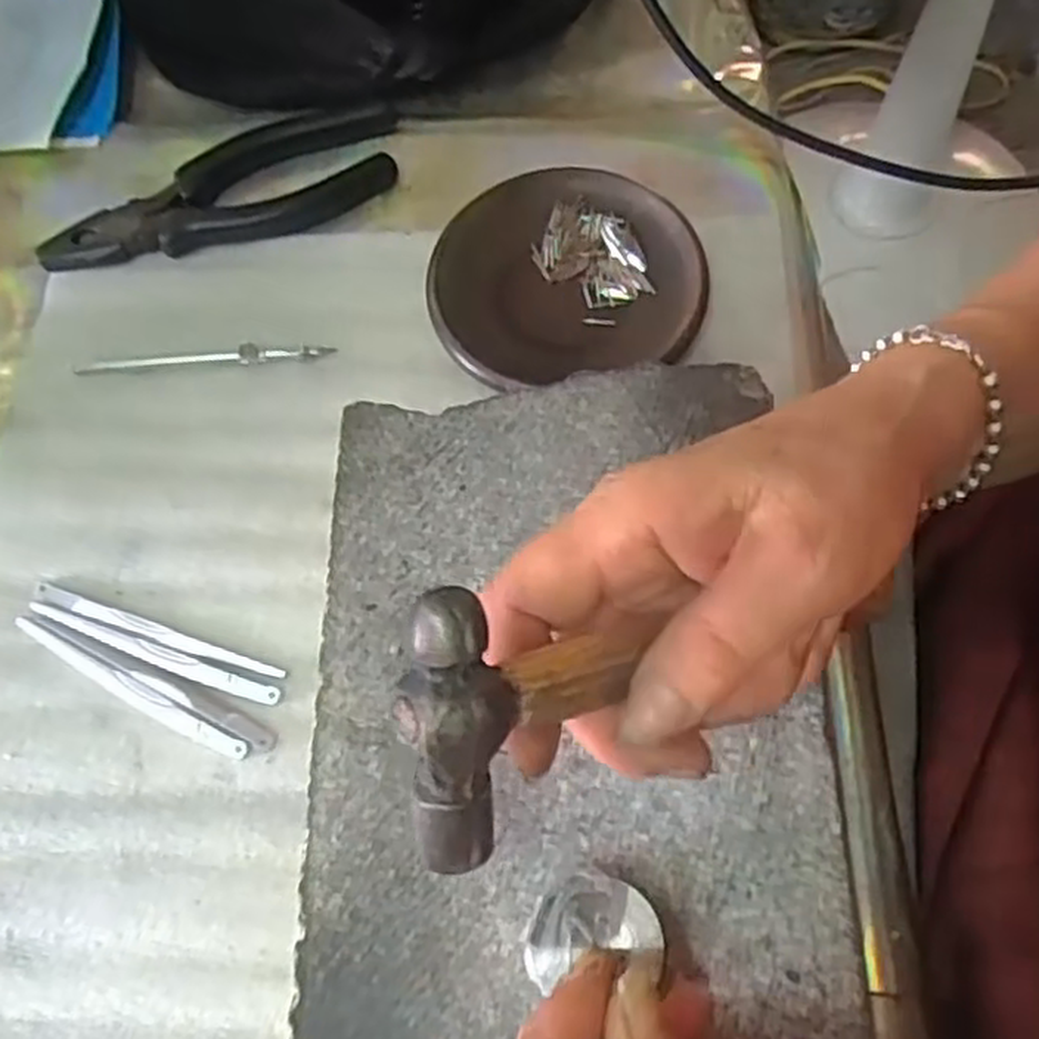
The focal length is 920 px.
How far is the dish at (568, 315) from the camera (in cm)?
38.9
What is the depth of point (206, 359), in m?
0.382
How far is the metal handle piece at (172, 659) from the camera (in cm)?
33.7
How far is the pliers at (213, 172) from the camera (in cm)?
41.8
